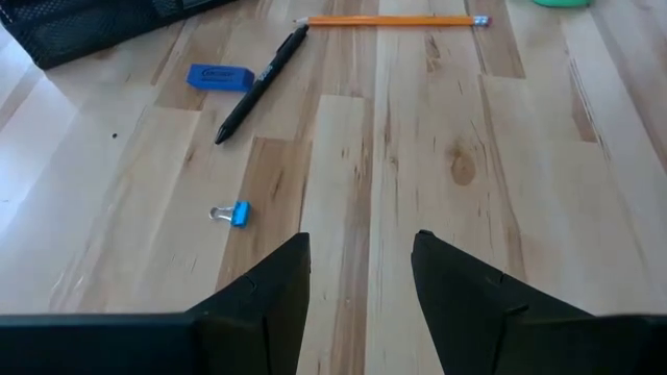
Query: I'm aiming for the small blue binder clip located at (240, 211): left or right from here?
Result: left
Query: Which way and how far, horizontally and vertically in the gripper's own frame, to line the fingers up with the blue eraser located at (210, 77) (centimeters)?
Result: left by 10.8 cm, then up by 4.9 cm
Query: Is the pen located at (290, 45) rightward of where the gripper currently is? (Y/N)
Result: N
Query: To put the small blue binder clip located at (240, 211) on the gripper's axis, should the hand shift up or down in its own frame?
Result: down
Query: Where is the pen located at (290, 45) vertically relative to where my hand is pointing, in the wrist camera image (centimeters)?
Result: up by 7.4 cm
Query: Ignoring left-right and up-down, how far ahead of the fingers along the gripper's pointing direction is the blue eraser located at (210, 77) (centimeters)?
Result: 17.7 cm
